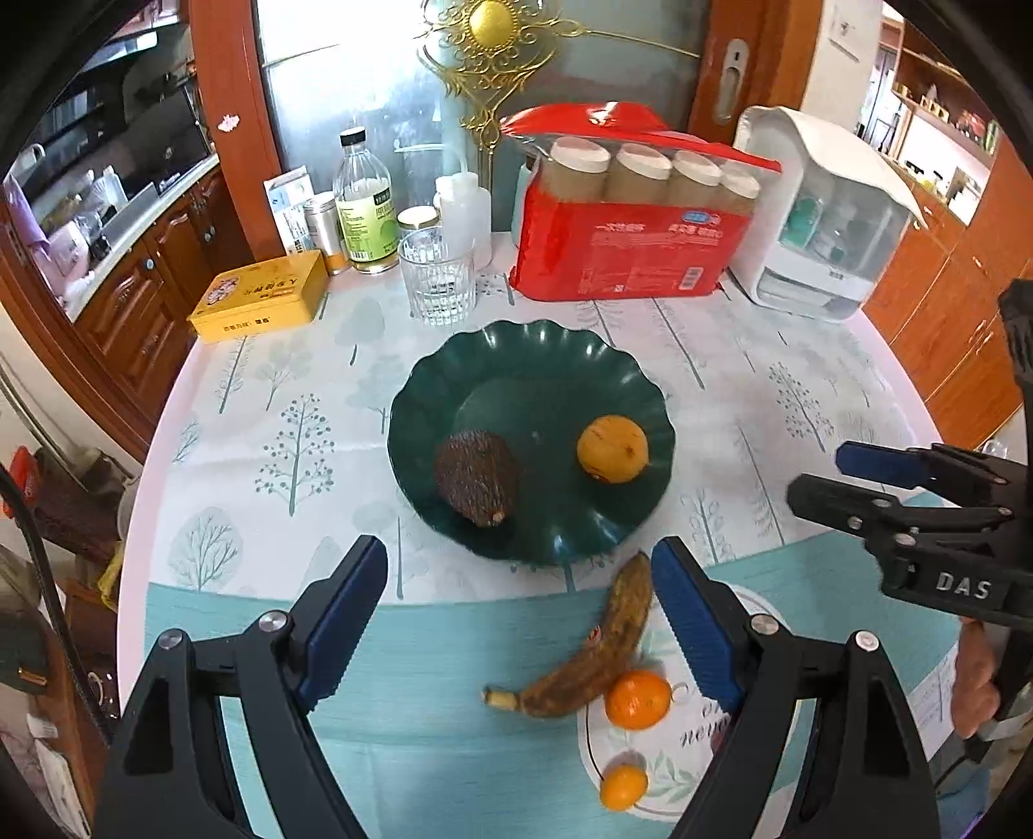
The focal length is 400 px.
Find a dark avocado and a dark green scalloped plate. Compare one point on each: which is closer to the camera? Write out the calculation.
Dark avocado: pixel (475, 464), depth ≈ 26.6 cm
Dark green scalloped plate: pixel (536, 383), depth ≈ 37.5 cm
Compare the depths: 26.6 < 37.5
Answer: dark avocado
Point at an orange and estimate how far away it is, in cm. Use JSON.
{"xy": [640, 697], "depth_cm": 20.6}
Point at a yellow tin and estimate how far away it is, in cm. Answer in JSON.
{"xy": [270, 295], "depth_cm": 38.6}
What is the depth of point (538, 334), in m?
0.388
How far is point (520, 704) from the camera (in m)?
0.221
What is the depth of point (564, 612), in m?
0.271
